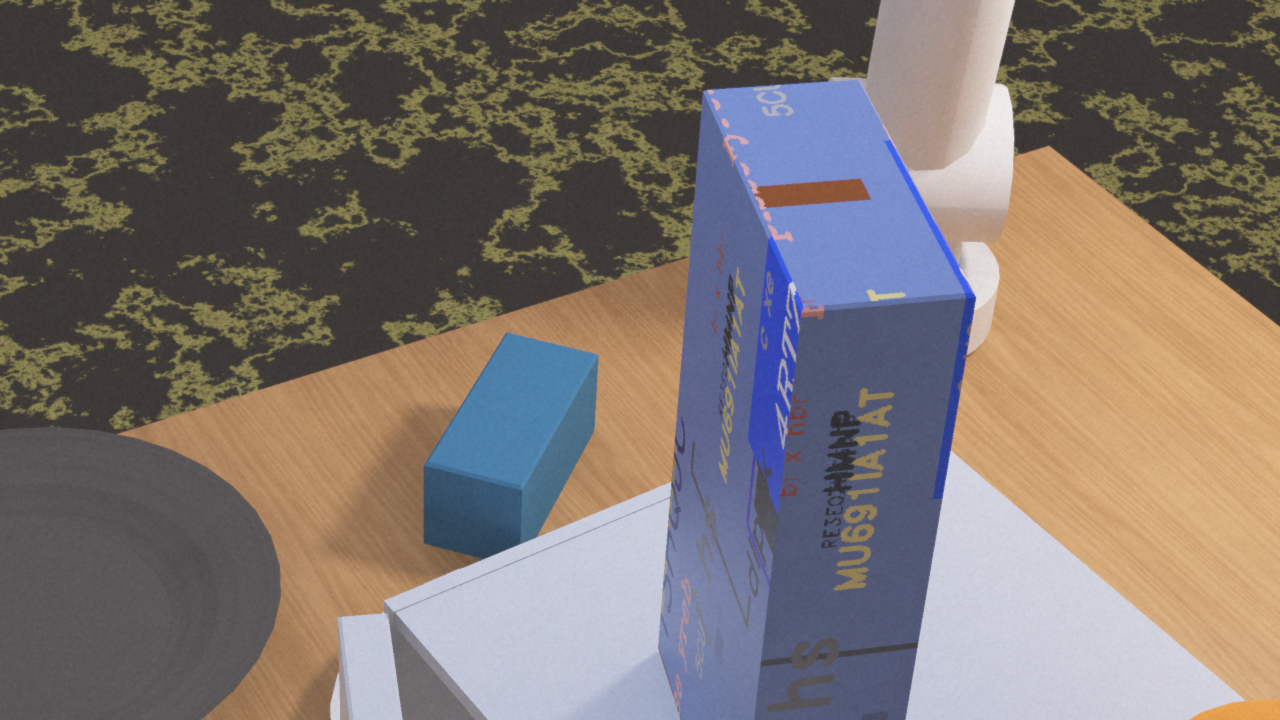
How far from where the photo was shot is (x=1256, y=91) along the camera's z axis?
290.3 centimetres

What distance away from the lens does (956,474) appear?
771 mm

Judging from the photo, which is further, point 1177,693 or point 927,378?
point 1177,693

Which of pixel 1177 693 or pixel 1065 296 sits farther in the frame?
pixel 1065 296

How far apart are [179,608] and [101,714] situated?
6.7 centimetres

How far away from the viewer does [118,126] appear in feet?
8.911

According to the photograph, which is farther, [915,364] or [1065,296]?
[1065,296]

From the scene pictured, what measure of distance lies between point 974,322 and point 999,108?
10.9 centimetres

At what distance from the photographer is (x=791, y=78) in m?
2.870

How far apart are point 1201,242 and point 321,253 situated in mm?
914

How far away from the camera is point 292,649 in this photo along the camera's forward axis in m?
1.058

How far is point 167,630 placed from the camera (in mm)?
1057

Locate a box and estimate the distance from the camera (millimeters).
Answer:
(807, 413), 544 millimeters

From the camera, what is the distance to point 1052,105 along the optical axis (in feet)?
9.365

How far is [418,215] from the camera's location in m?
2.615

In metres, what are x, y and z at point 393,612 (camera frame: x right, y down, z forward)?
(-0.069, 0.071, 0.710)

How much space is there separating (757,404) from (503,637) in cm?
16.4

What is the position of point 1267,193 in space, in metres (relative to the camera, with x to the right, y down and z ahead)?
(0.676, -0.179, 2.735)
